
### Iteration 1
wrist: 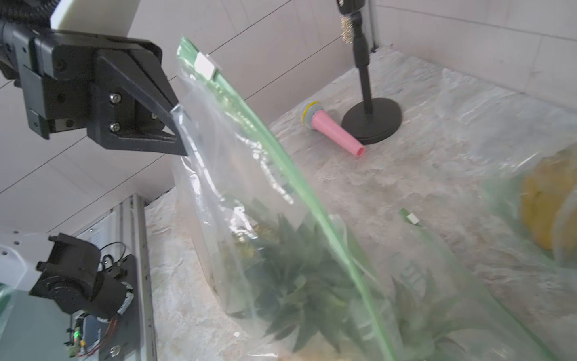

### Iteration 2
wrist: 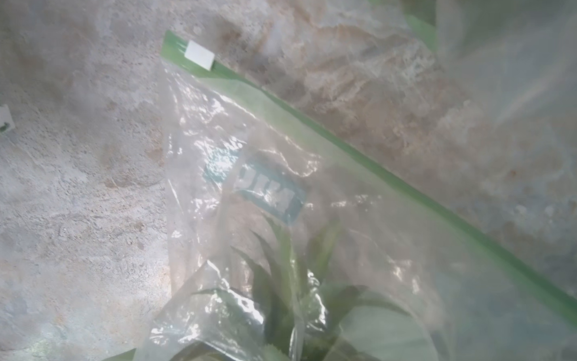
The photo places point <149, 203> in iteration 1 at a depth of 75.8 cm.
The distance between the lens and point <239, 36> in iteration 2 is 18.4 cm.
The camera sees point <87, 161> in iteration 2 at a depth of 20.2 cm.
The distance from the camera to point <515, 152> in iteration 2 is 16.1 cm.
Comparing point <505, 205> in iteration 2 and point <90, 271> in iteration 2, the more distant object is point <90, 271> in iteration 2.
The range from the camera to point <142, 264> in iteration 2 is 19.7 cm.
